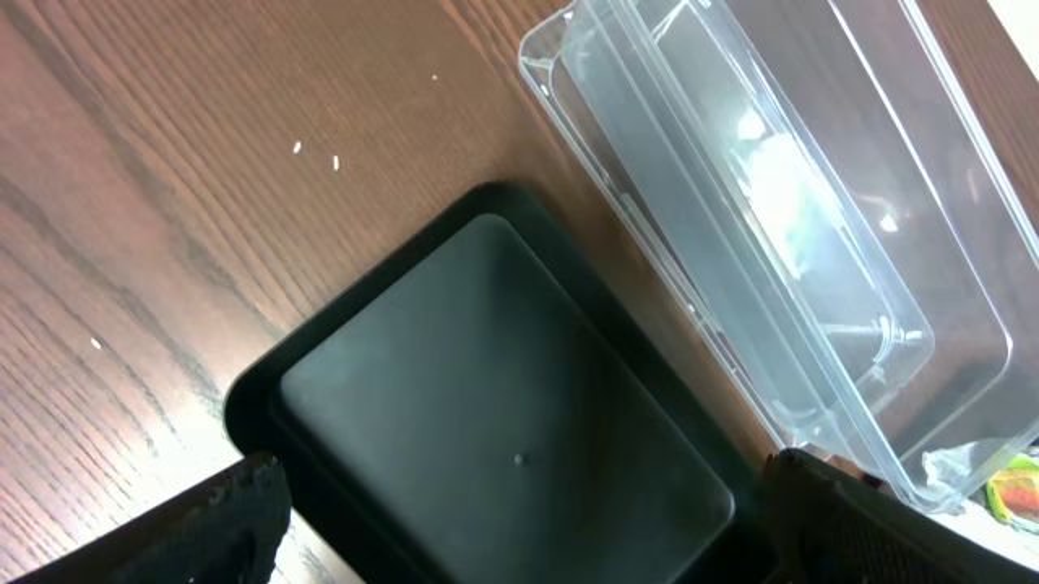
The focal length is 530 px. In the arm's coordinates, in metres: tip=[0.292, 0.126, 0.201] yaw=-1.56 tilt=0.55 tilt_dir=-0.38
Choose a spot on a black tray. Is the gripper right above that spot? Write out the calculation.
Black tray: pixel (492, 437)
Going straight down, the gripper lands at: (437, 371)
Offset right in the picture ≈ 0.032 m
Offset up in the picture ≈ -0.037 m
Picture right, in the arm's axes = (cos(yaw), sin(yaw)) = (cos(-1.56), sin(-1.56)) = (0.011, -1.000)
Picture up, in the arm's axes = (-sin(yaw), cos(yaw)) = (1.000, 0.011)
Move = offset right × picture right + offset up × picture up = 0.032 × (0.011, -1.000) + (-0.037) × (1.000, 0.011) = (-0.037, -0.032) m
New position = tip + move = (0.292, 0.126) + (-0.037, -0.032) = (0.255, 0.094) m
Distance to move = √((-0.037)² + (-0.032)²) = 0.049 m
Lined up (within 0.02 m)? 0.049 ≥ 0.02, so no
